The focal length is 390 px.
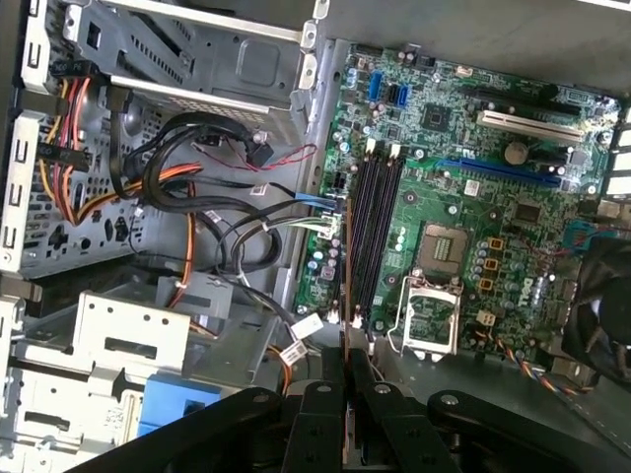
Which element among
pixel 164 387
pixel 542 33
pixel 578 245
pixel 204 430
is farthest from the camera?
pixel 578 245

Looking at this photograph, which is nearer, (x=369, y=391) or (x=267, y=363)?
(x=369, y=391)

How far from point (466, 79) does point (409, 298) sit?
7.63 inches

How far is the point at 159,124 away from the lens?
0.340 m

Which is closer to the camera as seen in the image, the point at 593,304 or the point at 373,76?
the point at 593,304

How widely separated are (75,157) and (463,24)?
0.859 feet

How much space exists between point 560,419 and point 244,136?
296mm

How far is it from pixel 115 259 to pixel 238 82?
18.4 centimetres

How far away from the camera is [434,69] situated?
330 mm

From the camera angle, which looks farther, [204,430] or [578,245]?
[578,245]

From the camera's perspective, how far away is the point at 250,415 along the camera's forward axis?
0.098m

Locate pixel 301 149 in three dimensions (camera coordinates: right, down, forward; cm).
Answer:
(-1.3, -8.0, 34.3)

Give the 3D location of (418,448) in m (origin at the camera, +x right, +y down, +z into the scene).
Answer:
(0.021, 0.043, 0.081)

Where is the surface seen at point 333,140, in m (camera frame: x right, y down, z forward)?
(0.015, -0.086, 0.336)

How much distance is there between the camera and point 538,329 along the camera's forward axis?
0.352 metres

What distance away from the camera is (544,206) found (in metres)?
0.343

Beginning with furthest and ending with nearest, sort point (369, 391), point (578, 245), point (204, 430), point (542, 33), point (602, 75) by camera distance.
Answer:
point (578, 245) > point (602, 75) > point (542, 33) > point (369, 391) > point (204, 430)

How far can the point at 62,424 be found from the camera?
8.36 inches

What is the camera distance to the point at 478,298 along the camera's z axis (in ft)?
1.147

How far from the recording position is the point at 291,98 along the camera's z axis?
0.199m

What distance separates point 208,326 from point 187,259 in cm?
9.2

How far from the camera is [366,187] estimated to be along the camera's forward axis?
1.100 feet

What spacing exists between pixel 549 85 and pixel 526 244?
137 mm
